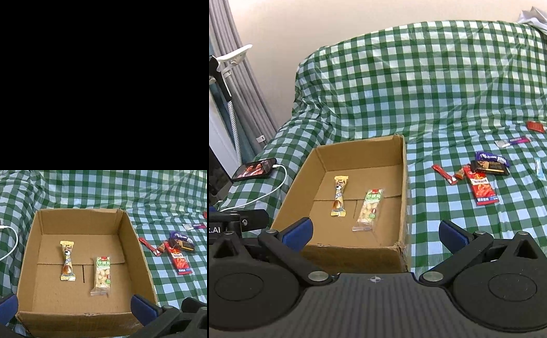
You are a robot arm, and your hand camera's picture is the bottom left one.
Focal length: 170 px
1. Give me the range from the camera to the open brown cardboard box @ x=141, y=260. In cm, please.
41.1cm
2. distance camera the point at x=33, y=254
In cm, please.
42.8cm
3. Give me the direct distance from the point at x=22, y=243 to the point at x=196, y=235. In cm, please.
69.6cm
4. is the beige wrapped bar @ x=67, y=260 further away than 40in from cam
No
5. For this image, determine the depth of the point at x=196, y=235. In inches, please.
27.0in
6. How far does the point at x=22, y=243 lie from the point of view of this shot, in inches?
19.5in
